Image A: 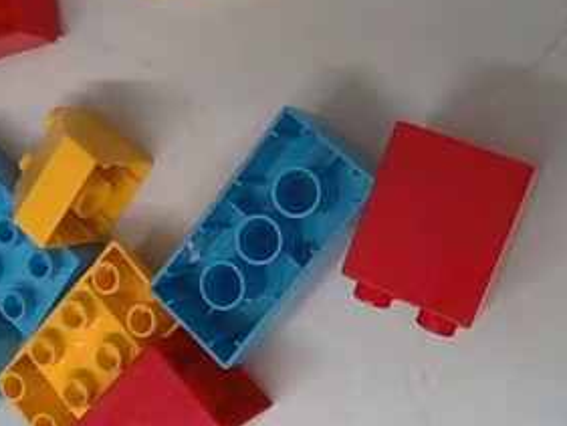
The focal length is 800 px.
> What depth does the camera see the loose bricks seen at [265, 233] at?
Roughly 8.2 inches
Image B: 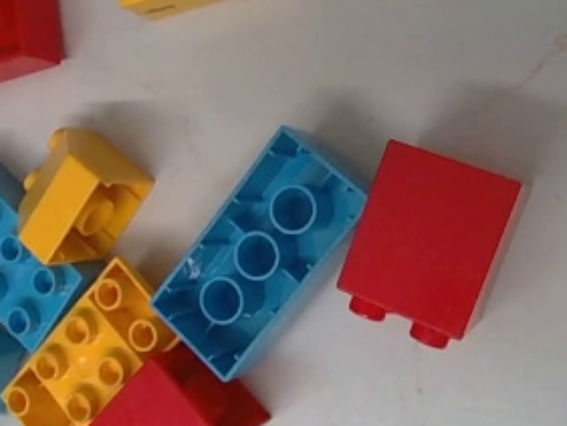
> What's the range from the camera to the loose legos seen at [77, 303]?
Roughly 9.3 inches
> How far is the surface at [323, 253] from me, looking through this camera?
Roughly 8.2 inches
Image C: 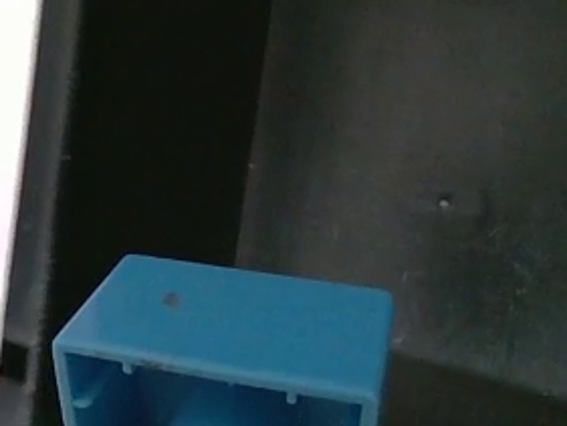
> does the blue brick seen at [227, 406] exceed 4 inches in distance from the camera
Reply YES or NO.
NO
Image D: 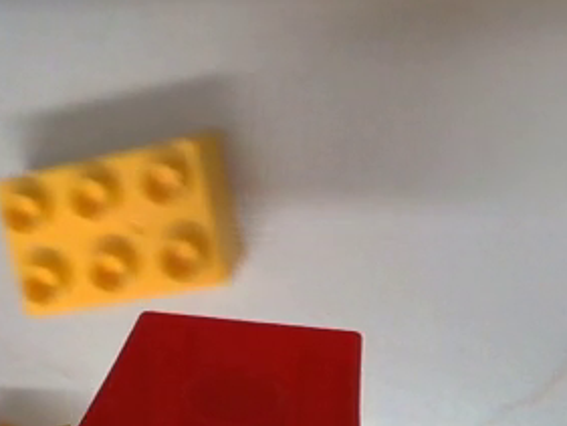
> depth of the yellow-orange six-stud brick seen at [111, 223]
Roughly 6.5 inches
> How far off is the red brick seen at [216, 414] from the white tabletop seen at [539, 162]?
Roughly 4.3 inches
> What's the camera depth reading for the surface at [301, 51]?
Roughly 6.8 inches
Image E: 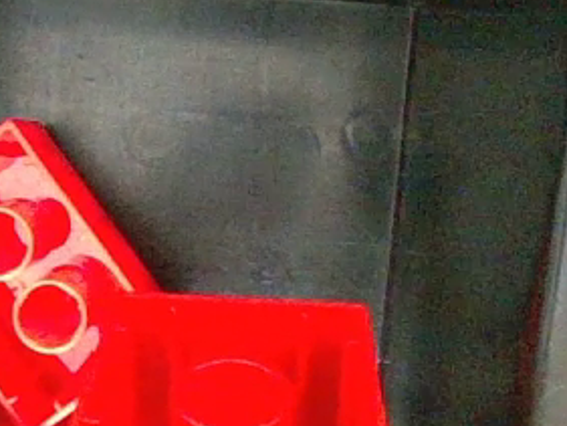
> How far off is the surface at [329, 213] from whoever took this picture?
Roughly 6.3 inches
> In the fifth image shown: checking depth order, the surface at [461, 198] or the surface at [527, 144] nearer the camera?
The surface at [527, 144]
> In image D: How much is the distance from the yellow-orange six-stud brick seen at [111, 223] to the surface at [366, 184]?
Roughly 2.2 inches
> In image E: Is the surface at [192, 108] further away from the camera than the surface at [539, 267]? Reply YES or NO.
YES
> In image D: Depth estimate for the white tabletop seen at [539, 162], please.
Roughly 6.7 inches
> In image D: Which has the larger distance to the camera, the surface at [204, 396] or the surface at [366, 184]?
The surface at [366, 184]
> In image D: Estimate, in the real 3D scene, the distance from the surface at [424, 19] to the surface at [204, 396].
Roughly 4.2 inches
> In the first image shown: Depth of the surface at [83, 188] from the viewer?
Roughly 8.8 inches
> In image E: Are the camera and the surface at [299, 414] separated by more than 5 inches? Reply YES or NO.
NO
